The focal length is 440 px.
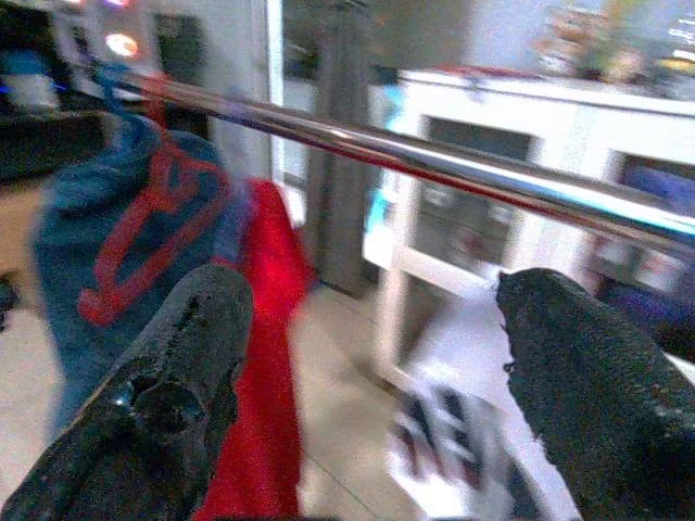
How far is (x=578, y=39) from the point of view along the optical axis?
3.488 ft

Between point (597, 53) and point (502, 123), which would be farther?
point (597, 53)

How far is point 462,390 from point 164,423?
0.360m

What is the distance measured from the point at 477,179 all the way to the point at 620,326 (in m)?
0.177

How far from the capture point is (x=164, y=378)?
6.3cm

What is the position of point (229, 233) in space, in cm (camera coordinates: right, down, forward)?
(-10.9, -1.9, 40.7)

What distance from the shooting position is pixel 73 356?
0.430 m

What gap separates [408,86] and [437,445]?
0.711 m

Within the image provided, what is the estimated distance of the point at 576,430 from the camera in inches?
2.86

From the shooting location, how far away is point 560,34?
3.582 feet

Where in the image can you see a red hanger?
[140, 233]

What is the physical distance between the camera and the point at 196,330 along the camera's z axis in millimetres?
73

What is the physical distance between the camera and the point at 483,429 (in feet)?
1.171

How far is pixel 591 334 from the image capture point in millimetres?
72

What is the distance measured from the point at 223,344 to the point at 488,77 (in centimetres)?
85.1

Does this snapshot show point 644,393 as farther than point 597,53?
No

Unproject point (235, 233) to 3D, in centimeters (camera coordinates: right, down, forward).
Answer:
(-10.3, -1.9, 40.5)

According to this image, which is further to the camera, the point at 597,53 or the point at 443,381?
the point at 597,53
